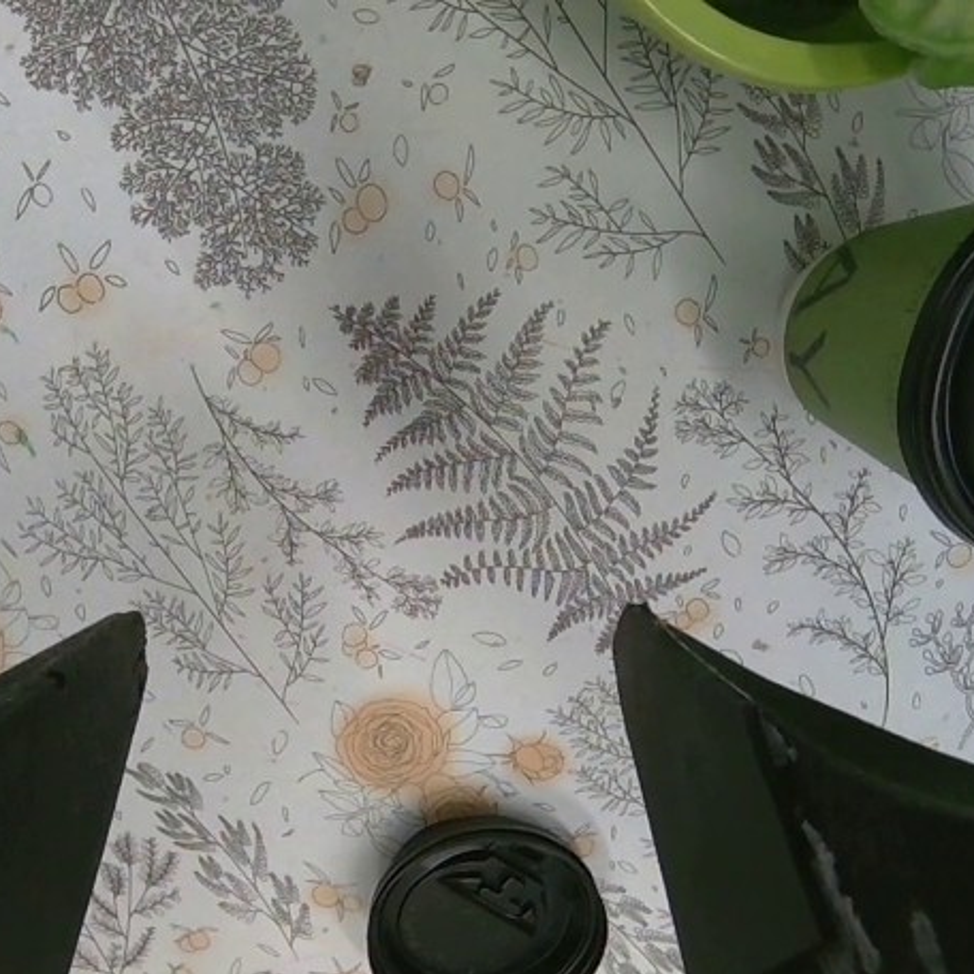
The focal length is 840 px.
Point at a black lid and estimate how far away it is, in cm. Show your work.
Location: (488, 928)
Endpoints: (370, 920), (605, 920)
Apparent size = 605 - 370 = 235 px
Real size ≈ 9.1 cm
Depth = focal length × real size / apparent size = 840 × 9.1 / 235 = 32.5 cm
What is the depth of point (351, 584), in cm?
30.5
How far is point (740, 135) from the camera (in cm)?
25.7
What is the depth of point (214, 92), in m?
0.256
